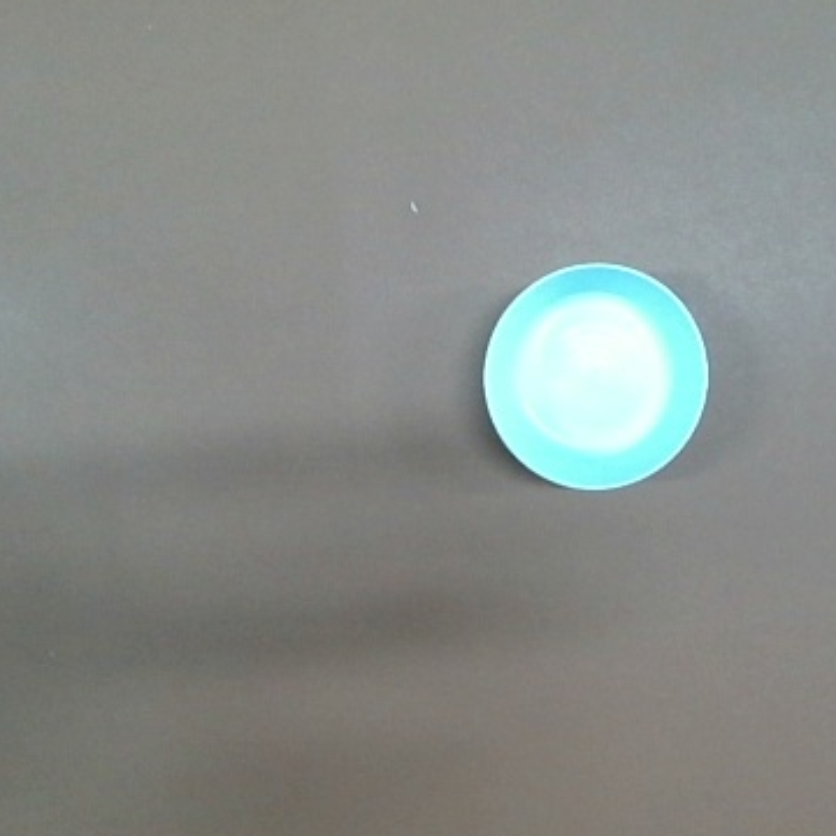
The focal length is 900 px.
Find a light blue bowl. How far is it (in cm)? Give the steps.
Pixel: (597, 363)
Opposite edges: (484, 377), (707, 377)
Apparent size = 707 - 484 = 223 px
Physical size: about 12.2 cm
Distance = focal length * physical size / apparent size = 900 * 12.2 / 223 = 49.2 cm
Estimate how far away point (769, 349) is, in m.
0.518
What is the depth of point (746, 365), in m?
0.520
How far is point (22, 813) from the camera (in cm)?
58.9
